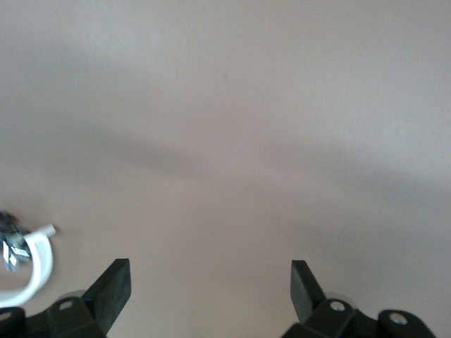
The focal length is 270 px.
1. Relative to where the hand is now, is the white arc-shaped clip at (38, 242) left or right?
left
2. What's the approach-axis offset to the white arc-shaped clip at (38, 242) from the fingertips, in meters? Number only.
0.194
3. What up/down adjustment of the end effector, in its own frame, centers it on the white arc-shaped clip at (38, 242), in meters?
down 0.049
